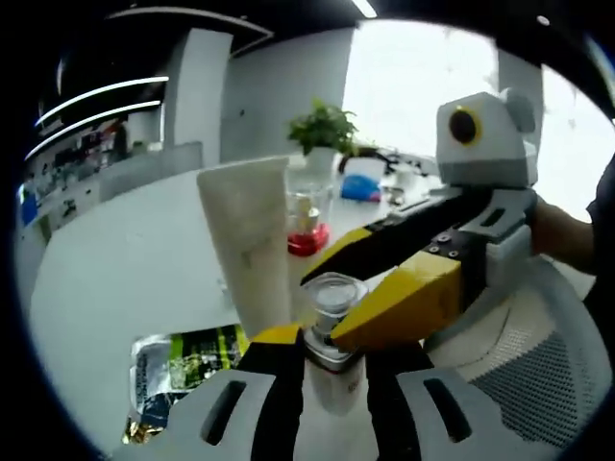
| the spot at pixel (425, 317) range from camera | 6 cm |
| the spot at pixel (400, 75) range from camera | 153 cm |
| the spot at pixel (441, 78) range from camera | 135 cm |
